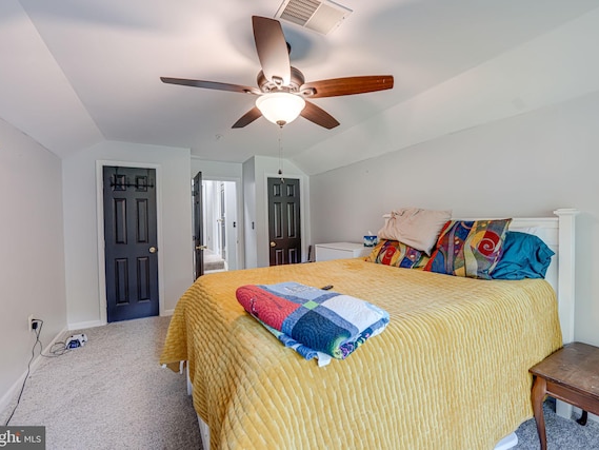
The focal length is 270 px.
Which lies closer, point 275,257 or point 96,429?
point 96,429

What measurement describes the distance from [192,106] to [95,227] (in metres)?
2.10

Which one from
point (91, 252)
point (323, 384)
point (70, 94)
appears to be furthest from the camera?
point (91, 252)

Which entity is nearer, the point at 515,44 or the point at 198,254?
the point at 515,44

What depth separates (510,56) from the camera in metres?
1.76

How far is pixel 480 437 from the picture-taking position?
1.18m

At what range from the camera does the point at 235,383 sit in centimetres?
84

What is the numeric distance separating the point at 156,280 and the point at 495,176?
406cm

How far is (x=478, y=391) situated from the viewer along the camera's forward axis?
1183 mm

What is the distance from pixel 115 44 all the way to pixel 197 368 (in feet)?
6.22

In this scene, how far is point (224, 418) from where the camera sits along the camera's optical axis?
79 cm

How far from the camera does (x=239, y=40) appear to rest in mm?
1623

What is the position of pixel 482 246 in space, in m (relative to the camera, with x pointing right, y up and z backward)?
(1.29, -0.15, -1.85)

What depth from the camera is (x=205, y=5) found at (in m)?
1.36

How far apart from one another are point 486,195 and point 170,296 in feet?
12.9

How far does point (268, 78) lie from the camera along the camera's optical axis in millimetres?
1570

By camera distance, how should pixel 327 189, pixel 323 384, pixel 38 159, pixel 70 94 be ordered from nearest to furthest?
pixel 323 384
pixel 70 94
pixel 38 159
pixel 327 189

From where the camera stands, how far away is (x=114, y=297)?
11.7 ft

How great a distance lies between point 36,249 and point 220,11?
2679 millimetres

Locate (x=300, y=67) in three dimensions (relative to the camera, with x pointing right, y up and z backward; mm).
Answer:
(13, 1111, -1927)

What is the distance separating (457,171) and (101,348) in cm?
390

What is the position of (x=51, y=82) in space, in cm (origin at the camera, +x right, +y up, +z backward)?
(-175, 101, -200)

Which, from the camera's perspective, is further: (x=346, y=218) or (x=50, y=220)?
(x=346, y=218)
